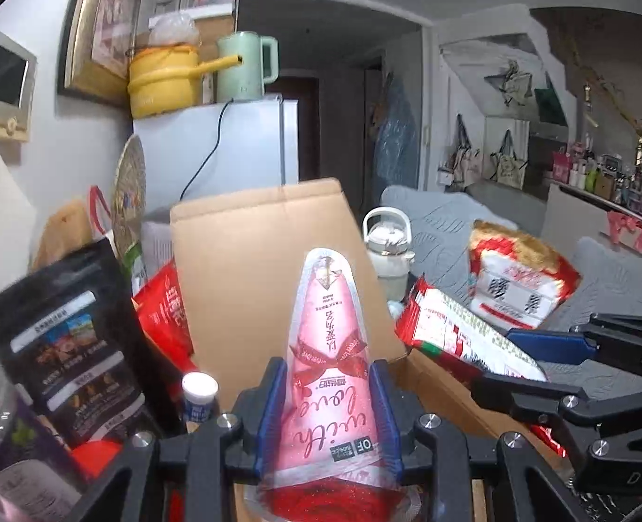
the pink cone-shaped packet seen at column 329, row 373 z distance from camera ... 114 millimetres
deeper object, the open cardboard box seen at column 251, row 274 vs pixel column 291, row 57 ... Pixel column 291, row 57
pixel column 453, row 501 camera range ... 41 millimetres
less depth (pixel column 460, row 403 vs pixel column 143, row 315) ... Pixel column 460, row 403
